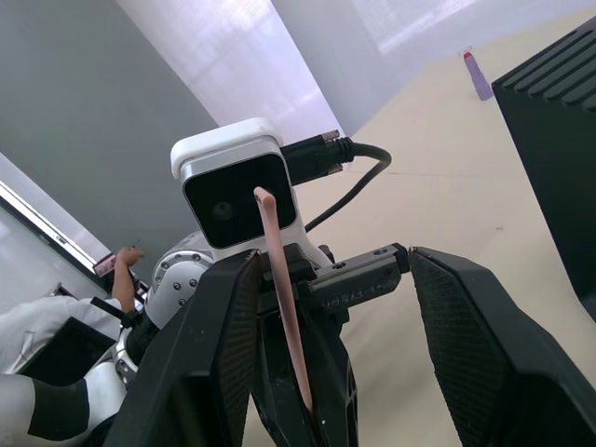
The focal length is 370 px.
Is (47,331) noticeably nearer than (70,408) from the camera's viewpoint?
No

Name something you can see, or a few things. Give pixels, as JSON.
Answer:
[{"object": "strap", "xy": [284, 318]}]

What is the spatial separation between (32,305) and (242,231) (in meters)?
1.084

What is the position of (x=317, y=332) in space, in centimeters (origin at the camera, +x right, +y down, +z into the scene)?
(0.8, 4.1, 13.4)

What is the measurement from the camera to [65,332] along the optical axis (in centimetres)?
95.5

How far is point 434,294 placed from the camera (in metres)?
0.084

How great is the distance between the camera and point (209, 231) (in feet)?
0.499

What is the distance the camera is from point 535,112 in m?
0.145

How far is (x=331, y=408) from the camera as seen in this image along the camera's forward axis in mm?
108

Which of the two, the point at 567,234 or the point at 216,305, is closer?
the point at 216,305

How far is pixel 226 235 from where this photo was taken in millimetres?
154

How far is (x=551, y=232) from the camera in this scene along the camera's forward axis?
7.40 inches

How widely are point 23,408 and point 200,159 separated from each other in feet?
0.873

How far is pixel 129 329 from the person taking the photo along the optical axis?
0.311 m

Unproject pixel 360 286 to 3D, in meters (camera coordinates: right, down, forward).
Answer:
(0.027, 0.027, 0.154)

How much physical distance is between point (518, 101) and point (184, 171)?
0.137 metres

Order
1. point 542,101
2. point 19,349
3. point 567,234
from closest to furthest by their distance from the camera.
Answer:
point 542,101 → point 567,234 → point 19,349

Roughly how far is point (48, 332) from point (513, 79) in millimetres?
1160
